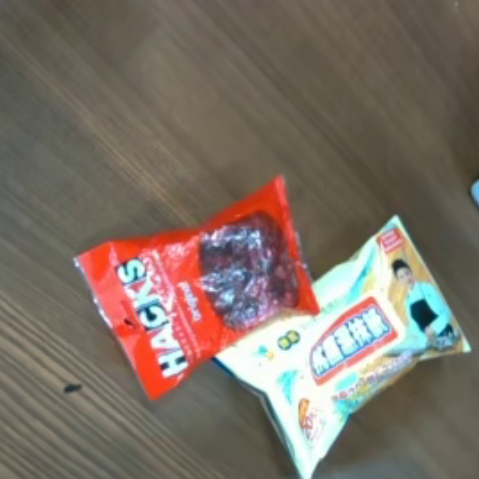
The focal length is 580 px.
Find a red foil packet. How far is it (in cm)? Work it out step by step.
Pixel: (186, 285)
Endpoints: (112, 329), (296, 234)
Span in the image = √((296 − 112)² + (329 − 234)²) = 207 px
Physical span ≈ 15.6 cm
Distance from the camera = focal length × physical span / span in the image = 580 × 15.6 / 207 = 43.7 cm
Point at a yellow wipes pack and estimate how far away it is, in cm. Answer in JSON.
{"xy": [319, 360], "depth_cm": 47.0}
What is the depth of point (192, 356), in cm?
41.9
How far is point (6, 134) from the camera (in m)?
0.377
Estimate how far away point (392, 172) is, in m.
0.523
